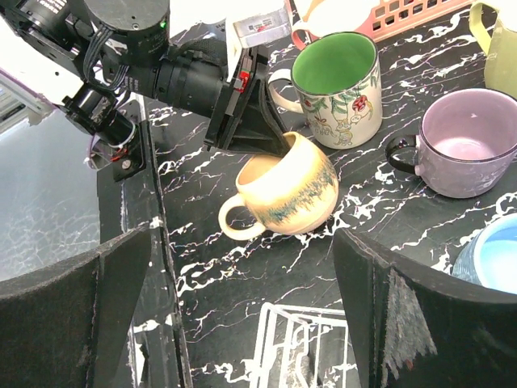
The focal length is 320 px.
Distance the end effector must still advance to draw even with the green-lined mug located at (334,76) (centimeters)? 32.1 cm
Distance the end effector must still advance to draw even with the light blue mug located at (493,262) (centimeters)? 6.3 cm
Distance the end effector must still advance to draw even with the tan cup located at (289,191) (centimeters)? 11.1 cm
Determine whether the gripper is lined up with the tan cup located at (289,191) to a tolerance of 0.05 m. no
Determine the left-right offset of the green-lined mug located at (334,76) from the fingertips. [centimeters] right: 11.8 cm
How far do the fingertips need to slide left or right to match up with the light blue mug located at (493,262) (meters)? right: 0.242 m
